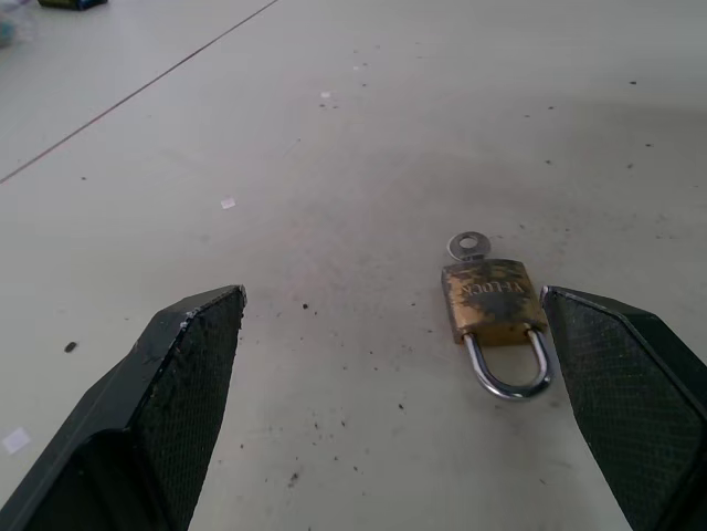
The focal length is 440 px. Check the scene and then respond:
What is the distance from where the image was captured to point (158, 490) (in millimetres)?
61

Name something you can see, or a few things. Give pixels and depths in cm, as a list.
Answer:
- brass padlock (493, 310): 11.6 cm

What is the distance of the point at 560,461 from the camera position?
89 mm

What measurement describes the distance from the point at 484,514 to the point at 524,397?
0.029 m

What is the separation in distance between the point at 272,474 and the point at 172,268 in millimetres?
75

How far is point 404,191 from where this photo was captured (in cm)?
16.0

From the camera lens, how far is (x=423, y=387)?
4.23 inches

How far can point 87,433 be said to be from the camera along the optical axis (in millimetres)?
56

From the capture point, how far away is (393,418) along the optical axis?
0.103m

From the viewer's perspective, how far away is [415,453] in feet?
0.316

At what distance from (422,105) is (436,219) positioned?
0.081m

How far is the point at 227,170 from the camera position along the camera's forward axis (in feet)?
0.574

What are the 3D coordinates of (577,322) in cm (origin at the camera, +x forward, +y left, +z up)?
(8.8, -4.5, -1.1)

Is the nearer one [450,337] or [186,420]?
[186,420]

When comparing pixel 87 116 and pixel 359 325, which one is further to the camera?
pixel 87 116

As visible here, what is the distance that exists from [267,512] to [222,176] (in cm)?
12.7

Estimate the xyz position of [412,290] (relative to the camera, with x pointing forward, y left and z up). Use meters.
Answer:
(0.129, -0.017, -0.007)

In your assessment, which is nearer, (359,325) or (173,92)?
(359,325)
